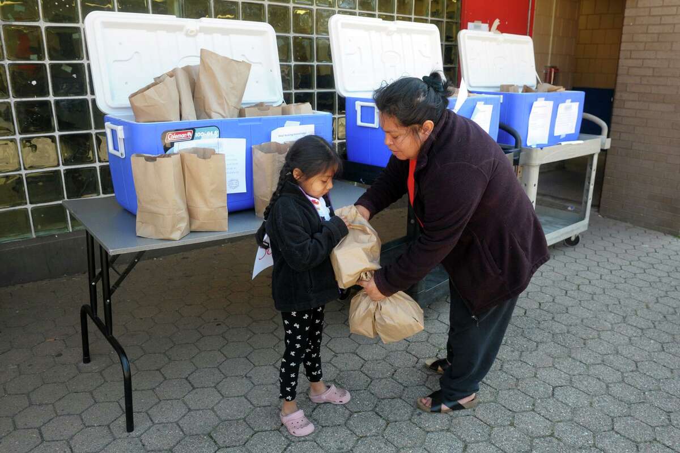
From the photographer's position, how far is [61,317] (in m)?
3.37

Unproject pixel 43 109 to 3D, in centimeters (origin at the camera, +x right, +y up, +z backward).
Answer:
(-202, 80, -362)

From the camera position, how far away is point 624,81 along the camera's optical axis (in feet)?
17.1

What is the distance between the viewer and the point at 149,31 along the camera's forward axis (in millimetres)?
2689

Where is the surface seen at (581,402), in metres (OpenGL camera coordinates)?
(1.16, -0.84, -2.55)

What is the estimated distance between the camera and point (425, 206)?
2.01m

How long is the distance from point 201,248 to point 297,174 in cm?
283

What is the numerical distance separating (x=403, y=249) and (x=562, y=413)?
142 cm

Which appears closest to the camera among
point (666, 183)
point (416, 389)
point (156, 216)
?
point (156, 216)

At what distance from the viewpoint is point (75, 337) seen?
10.3 ft

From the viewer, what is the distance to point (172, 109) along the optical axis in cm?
233

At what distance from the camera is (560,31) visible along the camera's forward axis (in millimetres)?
7039

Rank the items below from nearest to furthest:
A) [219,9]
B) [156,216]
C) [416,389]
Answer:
[156,216]
[416,389]
[219,9]

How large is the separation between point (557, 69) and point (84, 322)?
260 inches

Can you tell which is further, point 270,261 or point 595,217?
point 595,217

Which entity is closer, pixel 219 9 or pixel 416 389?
pixel 416 389

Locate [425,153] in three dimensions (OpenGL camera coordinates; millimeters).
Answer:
(315, 269, -1961)

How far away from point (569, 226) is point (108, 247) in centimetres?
366

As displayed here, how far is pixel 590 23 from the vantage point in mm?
7352

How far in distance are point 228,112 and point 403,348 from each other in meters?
1.61

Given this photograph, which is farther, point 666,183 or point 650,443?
point 666,183

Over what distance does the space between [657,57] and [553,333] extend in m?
3.27

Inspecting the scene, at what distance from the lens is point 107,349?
118 inches
